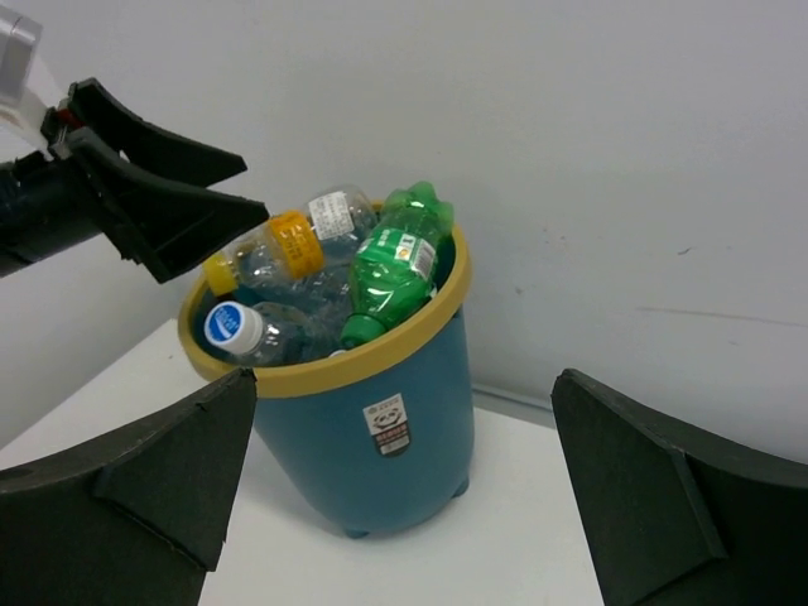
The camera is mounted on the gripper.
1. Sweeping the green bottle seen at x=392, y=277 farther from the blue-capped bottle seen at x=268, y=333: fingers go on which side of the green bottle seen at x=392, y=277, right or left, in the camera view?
left
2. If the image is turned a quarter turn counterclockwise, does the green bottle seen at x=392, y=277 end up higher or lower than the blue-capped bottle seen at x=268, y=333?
higher
